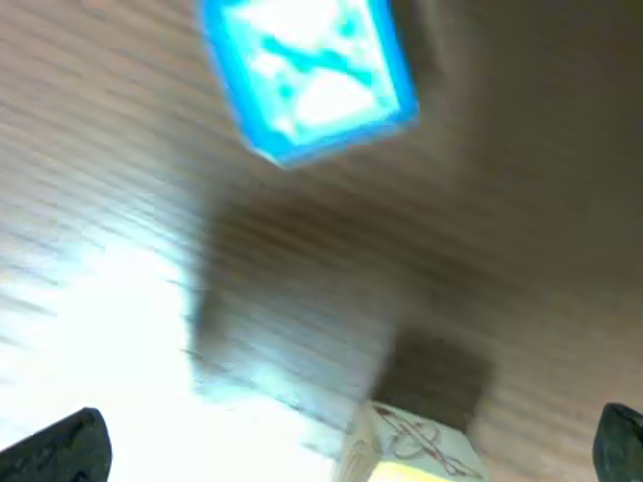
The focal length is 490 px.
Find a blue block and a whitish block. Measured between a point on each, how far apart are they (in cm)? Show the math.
Blue block: pixel (310, 76), depth: about 8.7 cm
Whitish block: pixel (415, 472), depth: about 10.2 cm
Gap across the image: about 7.9 cm
Depth gap = 10.2 - 8.7 = 1.5 cm
Straight-line distance = sqrt(gap across the image^2 + depth gap^2) = sqrt(7.9^2 + 1.5^2) = 8.0 cm
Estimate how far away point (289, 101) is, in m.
0.09
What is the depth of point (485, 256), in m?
0.12
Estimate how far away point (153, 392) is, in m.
0.13
